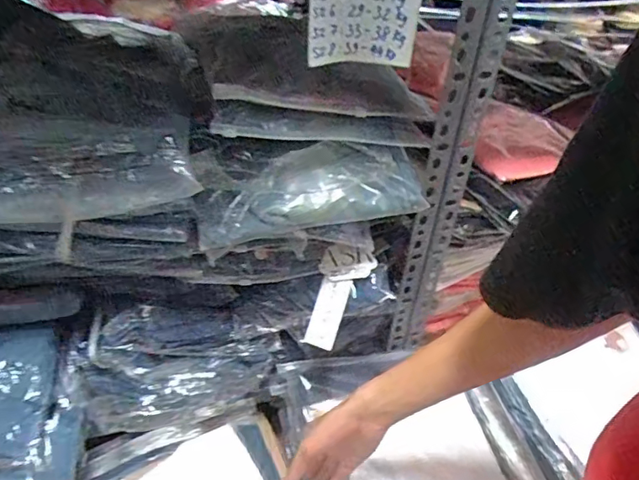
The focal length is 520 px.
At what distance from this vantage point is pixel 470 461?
70.2 centimetres

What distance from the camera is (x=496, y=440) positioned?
2.371 ft

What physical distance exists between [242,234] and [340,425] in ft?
0.73

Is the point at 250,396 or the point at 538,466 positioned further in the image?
the point at 250,396

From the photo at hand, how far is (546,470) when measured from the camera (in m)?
0.66

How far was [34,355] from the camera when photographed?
609mm

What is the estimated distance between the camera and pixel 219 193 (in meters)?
0.54

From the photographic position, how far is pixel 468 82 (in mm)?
519

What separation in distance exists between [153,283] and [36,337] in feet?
0.49

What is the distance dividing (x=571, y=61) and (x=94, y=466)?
45.55 inches

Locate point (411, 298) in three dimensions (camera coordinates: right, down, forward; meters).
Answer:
(0.125, 0.079, 0.702)

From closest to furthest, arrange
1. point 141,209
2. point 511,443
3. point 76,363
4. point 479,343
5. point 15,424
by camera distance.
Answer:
point 479,343 → point 141,209 → point 15,424 → point 76,363 → point 511,443

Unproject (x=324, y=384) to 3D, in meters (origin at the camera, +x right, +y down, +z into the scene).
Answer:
(0.008, 0.200, 0.716)

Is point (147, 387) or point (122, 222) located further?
point (147, 387)

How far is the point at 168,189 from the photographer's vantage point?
48.2 cm

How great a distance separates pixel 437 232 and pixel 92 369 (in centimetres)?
45.8

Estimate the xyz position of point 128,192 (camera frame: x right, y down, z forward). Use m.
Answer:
(-0.182, -0.045, 0.492)

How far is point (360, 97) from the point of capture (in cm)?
56.3

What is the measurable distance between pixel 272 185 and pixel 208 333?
0.23 m

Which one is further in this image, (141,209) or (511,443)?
(511,443)

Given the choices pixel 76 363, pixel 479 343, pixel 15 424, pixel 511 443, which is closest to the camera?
pixel 479 343

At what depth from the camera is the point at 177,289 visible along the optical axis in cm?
65.1

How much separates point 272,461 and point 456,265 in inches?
14.88
